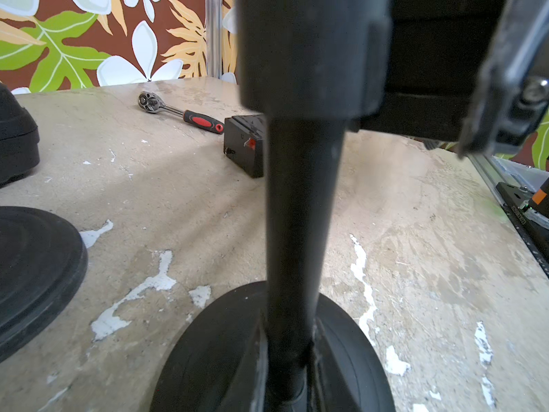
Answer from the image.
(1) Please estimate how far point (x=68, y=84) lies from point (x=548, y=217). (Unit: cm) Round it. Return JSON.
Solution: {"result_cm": 78}
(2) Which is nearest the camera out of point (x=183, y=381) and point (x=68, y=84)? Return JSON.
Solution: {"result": "point (x=183, y=381)"}
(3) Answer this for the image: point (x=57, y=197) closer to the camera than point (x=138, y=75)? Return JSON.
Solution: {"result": true}
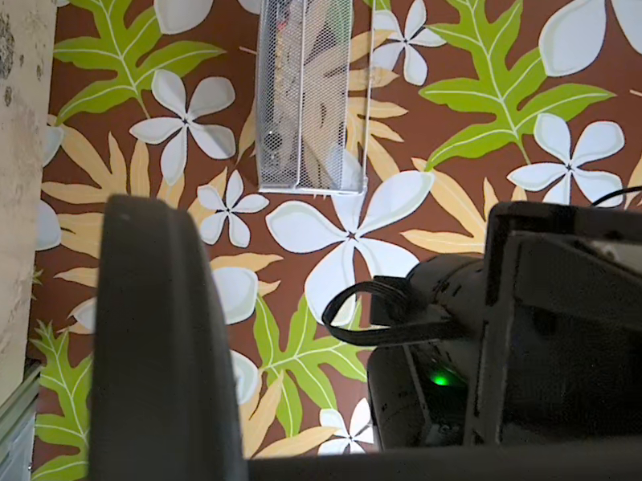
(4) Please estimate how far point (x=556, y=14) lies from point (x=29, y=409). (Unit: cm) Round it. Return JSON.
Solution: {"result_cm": 86}
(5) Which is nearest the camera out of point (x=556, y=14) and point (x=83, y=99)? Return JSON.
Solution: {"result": "point (x=83, y=99)"}
